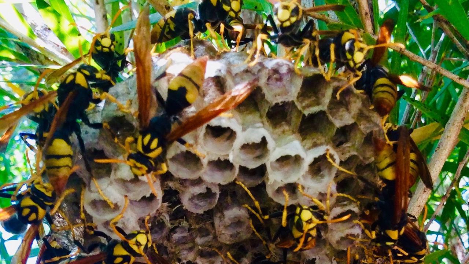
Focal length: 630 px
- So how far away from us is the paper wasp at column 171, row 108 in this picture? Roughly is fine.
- I'd say 3 inches.
